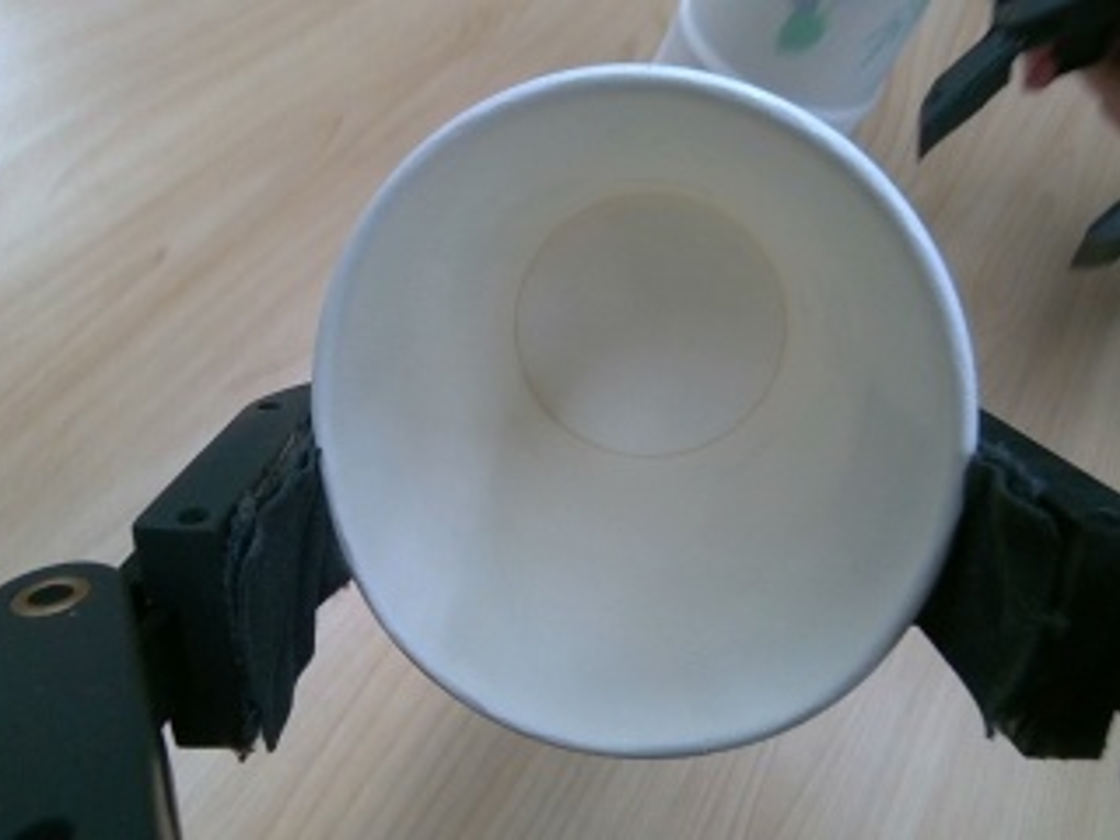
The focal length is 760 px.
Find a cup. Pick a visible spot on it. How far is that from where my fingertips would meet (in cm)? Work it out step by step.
Where the fingertips would meet: at (589, 470), depth: about 11.4 cm
Cup: at (645, 404), depth: about 12.5 cm
Forward = object depth - fingertip depth = 12.5 - 11.4 = 1.1 cm
Right of the fingertips: about 1.0 cm
Down from the fingertips: about -1.0 cm
Total distance = sqrt(forward^2 + right^2 + down^2) = sqrt(1.1^2 + 1.0^2 + (-1.0)^2) = 1.8 cm
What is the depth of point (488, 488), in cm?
10.9
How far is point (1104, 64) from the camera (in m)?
0.283
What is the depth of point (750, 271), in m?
0.110
